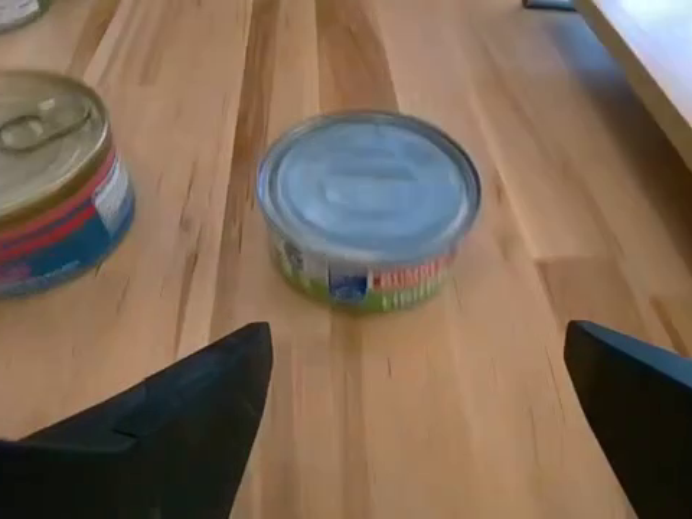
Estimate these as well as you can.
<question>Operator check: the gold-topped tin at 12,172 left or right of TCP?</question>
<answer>left</answer>
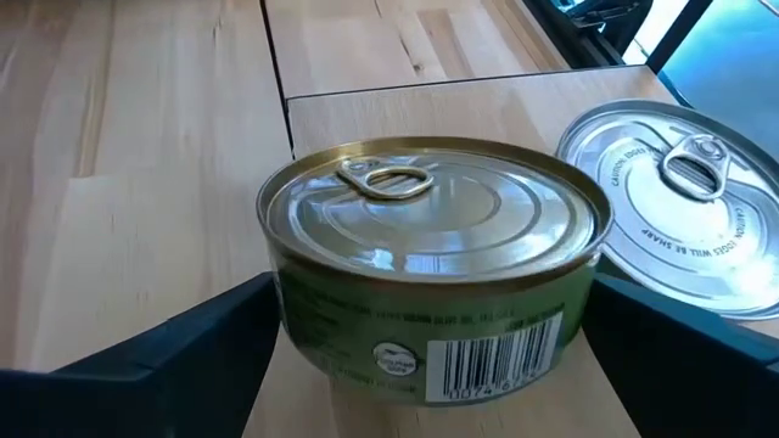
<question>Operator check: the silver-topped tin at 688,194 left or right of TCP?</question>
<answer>right</answer>
